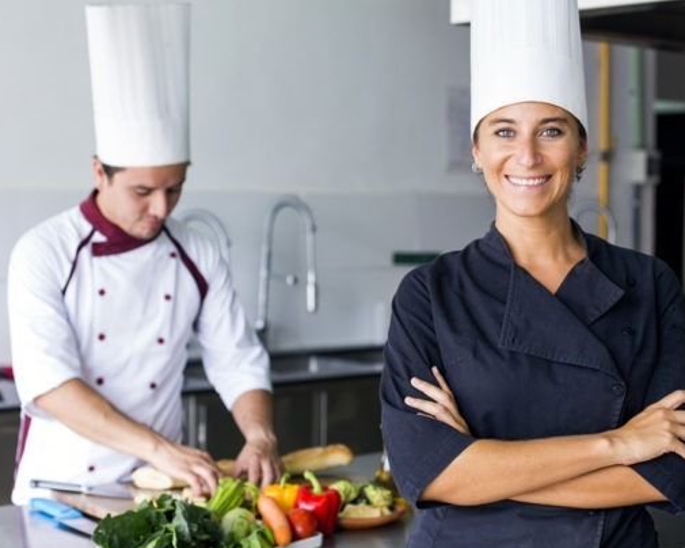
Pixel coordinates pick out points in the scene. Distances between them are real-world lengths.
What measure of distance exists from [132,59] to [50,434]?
0.80m

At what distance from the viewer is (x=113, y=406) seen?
2.67m

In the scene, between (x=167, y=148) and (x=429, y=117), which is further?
(x=429, y=117)

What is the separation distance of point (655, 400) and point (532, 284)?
225 mm

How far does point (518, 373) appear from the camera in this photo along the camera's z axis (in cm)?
170

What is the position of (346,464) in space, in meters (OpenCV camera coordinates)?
(0.01, 0.39, 2.75)

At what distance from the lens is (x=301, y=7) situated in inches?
187

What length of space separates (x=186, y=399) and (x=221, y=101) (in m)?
1.16

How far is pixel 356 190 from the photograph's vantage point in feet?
16.2

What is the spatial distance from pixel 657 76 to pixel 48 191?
4039mm

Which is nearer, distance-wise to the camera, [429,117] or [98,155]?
[98,155]

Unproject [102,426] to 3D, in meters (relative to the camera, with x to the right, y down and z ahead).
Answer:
(-0.46, 0.29, 2.58)

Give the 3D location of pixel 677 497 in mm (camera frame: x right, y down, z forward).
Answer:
(431, 287, 1725)

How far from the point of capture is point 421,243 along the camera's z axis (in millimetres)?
5145

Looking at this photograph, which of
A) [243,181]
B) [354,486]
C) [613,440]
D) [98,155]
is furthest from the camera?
[243,181]

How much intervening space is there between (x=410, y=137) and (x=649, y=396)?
341 cm

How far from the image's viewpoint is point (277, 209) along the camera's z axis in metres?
4.51

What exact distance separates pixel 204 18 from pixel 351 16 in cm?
64

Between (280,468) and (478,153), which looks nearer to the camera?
(478,153)

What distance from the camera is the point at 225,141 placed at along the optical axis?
4.56 metres

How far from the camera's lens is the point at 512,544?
1.69 m

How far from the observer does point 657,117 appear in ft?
25.2

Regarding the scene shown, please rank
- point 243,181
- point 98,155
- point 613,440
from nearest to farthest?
point 613,440 → point 98,155 → point 243,181
